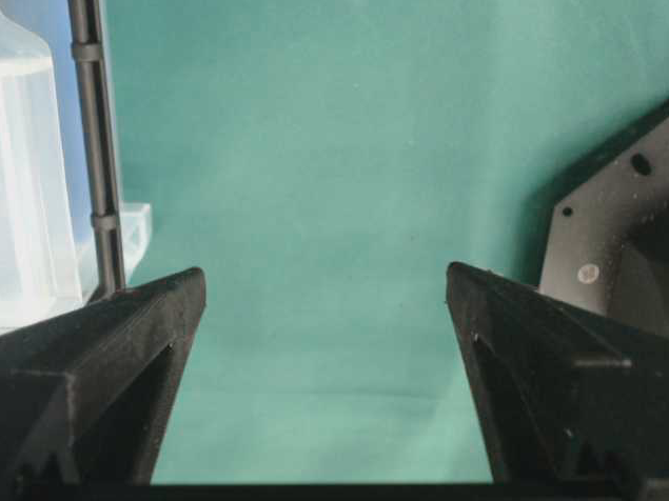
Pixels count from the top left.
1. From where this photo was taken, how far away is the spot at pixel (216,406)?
15.9 inches
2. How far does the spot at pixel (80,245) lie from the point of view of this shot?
9.6 inches
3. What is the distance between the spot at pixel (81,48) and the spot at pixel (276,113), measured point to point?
5.0 inches
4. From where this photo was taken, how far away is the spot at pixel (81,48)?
8.6 inches
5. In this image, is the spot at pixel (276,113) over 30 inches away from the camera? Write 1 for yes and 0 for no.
0
